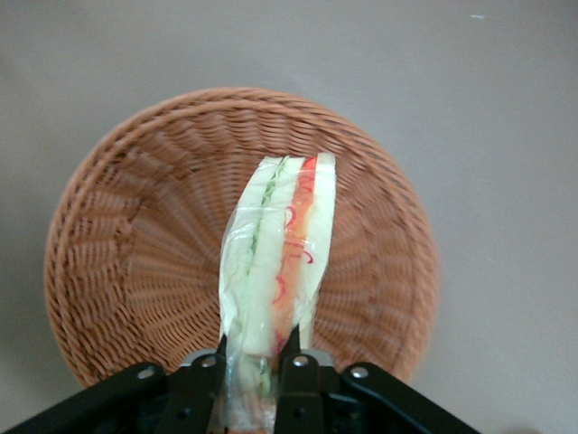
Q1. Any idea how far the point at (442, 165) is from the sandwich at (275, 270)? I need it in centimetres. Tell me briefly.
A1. ~21.8 cm

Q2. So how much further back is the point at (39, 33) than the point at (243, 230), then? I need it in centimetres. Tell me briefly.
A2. 14.0 cm, approximately.

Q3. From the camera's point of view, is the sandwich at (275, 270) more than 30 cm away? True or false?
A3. False.

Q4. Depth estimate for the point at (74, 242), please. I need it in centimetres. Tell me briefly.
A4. Roughly 26.6 cm.

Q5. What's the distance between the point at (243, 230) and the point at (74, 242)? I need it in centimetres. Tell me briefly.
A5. approx 18.5 cm

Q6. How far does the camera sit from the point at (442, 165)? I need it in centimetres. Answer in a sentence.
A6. Its depth is about 30.0 cm.

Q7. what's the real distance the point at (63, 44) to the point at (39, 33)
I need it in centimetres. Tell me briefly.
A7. approx 2.1 cm

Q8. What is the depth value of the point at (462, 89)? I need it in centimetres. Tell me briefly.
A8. Around 29.1 cm.

